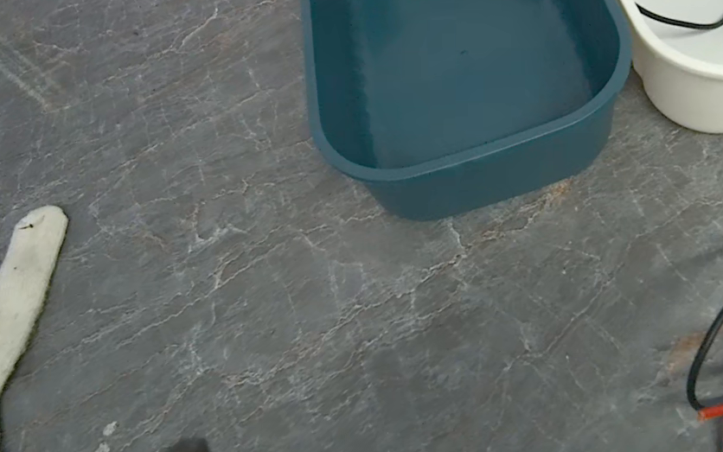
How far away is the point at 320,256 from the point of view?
13.50 inches

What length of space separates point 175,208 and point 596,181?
0.844 ft

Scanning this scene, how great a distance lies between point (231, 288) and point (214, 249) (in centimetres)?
2.9

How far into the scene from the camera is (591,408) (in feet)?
0.838

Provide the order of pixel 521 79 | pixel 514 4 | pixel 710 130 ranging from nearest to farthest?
pixel 710 130
pixel 521 79
pixel 514 4

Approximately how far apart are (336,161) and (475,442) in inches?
5.30

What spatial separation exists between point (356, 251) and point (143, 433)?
0.426ft

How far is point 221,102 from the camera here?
429mm

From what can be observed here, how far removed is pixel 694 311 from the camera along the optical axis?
25.3cm

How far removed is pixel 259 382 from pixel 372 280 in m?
0.071

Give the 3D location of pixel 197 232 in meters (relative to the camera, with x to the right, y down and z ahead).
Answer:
(-0.092, 0.000, 0.383)

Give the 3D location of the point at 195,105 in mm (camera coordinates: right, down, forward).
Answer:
(-111, -81, 437)

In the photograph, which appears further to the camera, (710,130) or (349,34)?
(349,34)

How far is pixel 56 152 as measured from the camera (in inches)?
18.19

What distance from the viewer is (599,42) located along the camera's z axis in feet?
0.962

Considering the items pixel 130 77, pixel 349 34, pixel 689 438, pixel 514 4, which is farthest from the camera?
pixel 130 77

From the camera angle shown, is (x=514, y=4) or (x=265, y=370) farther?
(x=514, y=4)

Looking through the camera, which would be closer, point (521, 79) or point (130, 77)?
point (521, 79)

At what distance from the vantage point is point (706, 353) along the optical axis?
0.236 m

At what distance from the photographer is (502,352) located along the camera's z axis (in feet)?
0.923

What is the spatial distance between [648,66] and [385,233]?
0.544 ft

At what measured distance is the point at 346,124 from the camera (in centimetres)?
33.2

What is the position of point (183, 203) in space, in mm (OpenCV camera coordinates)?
(-105, -16, 398)
